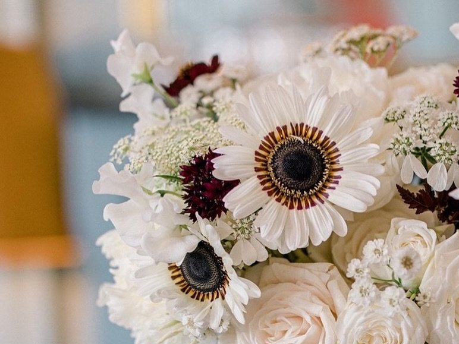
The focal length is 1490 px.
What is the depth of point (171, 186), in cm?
76.3
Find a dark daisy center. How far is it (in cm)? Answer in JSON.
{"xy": [297, 165], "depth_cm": 74.2}
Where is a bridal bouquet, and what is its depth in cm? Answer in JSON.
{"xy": [414, 246], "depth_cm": 74.7}
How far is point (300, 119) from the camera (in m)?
0.751
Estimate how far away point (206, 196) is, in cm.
74.5
